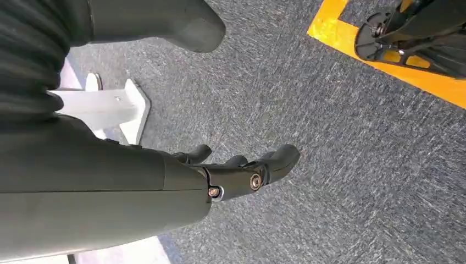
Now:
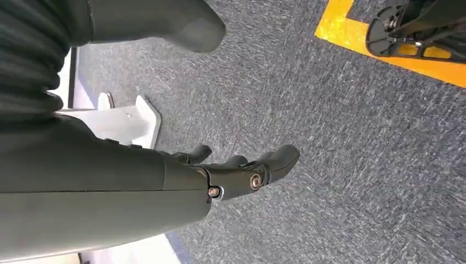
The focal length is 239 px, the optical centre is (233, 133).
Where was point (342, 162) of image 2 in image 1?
[323, 159]
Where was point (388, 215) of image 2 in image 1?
[361, 211]
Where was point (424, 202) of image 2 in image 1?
[394, 200]
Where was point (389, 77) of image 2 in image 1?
[373, 81]
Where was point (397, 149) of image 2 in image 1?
[374, 150]
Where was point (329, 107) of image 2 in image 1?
[315, 105]
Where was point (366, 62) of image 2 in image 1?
[353, 65]
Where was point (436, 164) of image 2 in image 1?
[407, 166]
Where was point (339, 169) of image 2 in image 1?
[320, 166]
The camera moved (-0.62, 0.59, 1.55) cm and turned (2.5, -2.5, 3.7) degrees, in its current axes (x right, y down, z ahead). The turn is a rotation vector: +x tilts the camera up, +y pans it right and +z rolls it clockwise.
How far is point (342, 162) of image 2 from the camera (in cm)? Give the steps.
Match in image 1: (323, 159)
Lens distortion: small
With the camera's turn undone = (323, 159) rotated by (-2.5, 2.5, -3.7) degrees = (337, 164)
Disparity in x = 337 - 342 = -5 px, too small to triangulate
Depth by eye ~ 67.5 cm
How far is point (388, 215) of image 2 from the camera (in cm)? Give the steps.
Match in image 1: (361, 211)
Lens distortion: small
With the camera's turn undone = (361, 211) rotated by (-2.5, 2.5, -3.7) degrees = (382, 216)
Disparity in x = 382 - 388 = -6 px, too small to triangulate
Depth by eye ~ 60.7 cm
